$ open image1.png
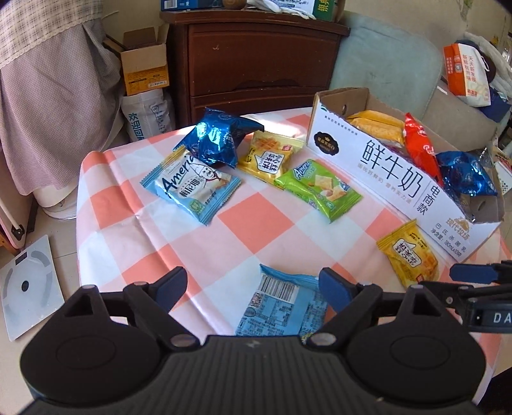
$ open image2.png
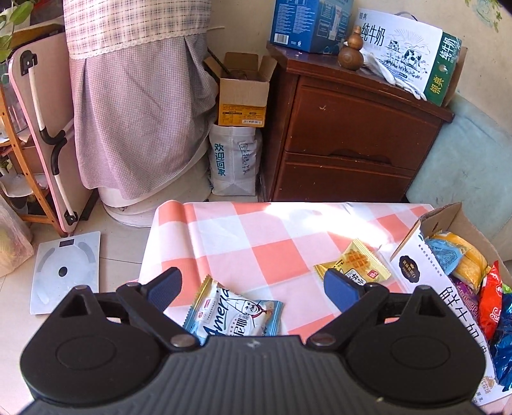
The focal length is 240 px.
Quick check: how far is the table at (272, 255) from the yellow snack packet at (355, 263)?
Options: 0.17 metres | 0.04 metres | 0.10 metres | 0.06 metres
0.10 metres
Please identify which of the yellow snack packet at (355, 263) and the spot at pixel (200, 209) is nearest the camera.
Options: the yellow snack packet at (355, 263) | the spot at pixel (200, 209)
the yellow snack packet at (355, 263)
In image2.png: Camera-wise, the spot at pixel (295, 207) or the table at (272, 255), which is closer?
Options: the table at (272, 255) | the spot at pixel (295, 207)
the table at (272, 255)
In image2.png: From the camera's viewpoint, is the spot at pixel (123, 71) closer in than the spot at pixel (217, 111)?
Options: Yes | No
Yes
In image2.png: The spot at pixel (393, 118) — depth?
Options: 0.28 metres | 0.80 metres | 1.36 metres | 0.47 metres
0.47 metres
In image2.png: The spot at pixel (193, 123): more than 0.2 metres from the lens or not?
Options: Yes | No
Yes
